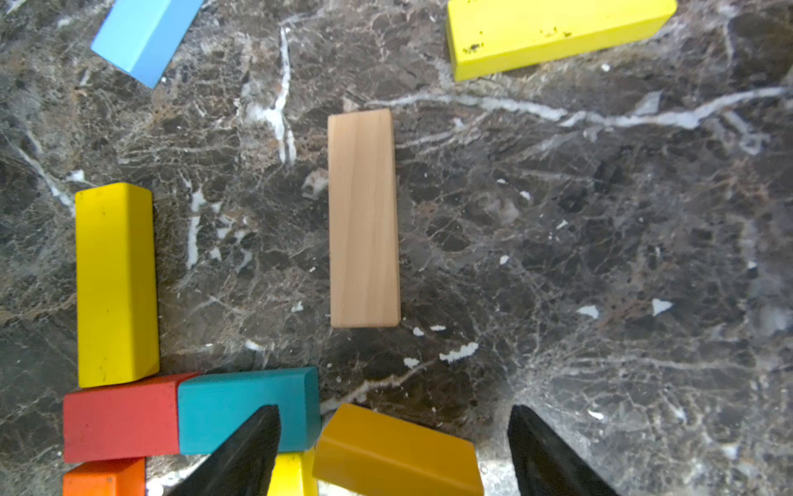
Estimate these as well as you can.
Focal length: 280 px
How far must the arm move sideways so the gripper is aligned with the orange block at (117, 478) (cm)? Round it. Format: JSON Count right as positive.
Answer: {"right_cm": -13}
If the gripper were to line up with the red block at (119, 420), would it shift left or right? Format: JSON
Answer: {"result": "left"}
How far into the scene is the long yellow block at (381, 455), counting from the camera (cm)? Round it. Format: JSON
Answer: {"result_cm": 10}
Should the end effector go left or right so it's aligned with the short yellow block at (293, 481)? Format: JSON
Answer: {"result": "left"}
